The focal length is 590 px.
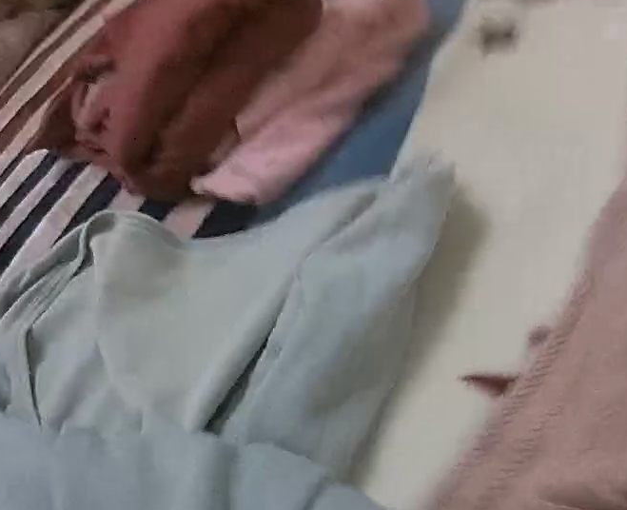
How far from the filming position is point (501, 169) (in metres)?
0.24

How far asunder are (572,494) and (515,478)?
0.69 inches

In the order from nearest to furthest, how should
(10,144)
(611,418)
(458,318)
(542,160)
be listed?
(611,418), (458,318), (542,160), (10,144)

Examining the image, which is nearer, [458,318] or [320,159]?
[458,318]

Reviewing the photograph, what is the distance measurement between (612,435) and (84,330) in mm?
222

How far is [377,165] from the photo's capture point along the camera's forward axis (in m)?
0.28

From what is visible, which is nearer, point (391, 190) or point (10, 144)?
point (391, 190)

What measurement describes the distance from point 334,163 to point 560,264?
128 mm

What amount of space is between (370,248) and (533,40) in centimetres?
19.4

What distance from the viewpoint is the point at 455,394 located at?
0.18m

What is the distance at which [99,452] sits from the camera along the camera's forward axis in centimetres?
15.3

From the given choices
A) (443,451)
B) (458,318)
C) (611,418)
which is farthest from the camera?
(458,318)

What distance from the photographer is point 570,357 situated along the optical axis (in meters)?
0.16

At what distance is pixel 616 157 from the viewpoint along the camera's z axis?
22.2 centimetres

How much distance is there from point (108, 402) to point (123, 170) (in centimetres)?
14.9

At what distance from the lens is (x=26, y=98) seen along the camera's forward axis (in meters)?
0.70

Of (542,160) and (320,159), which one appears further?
(320,159)

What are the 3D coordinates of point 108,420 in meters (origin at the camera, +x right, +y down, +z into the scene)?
(-0.079, 0.062, 0.209)

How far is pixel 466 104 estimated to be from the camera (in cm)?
28.4

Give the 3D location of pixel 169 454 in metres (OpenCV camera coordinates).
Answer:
(-0.038, 0.053, 0.147)

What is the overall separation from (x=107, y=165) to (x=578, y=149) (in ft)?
1.02

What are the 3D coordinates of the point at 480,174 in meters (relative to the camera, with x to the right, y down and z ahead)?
(0.071, -0.037, 0.244)

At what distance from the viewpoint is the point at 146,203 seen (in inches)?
13.47
